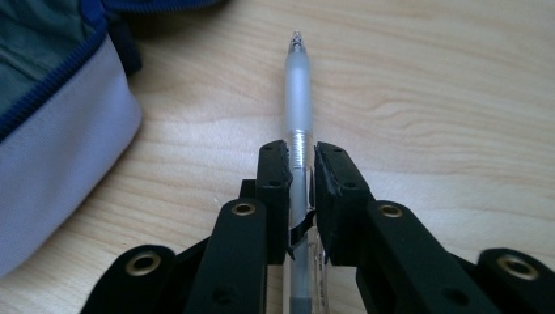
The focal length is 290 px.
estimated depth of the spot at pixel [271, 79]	0.15 m
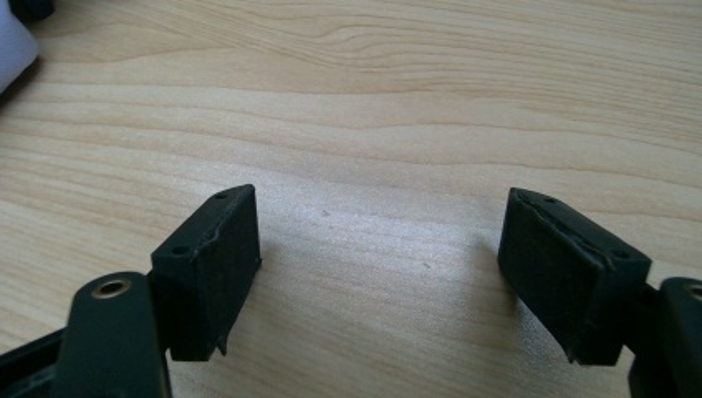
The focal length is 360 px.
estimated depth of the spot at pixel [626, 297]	0.06 m
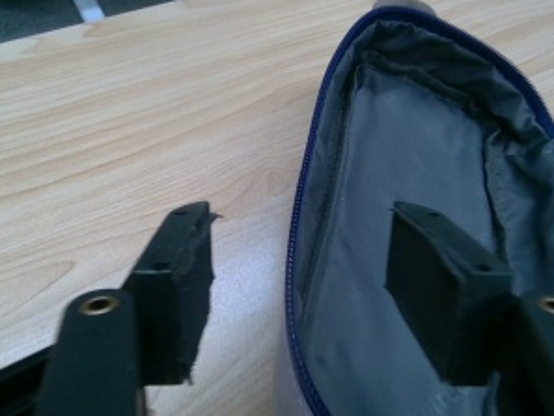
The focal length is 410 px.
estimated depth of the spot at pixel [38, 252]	0.18 m
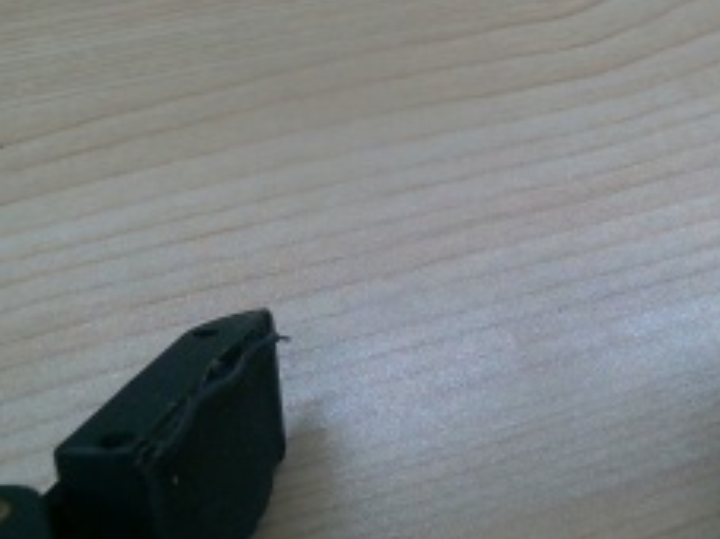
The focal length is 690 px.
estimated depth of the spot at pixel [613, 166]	0.13 m
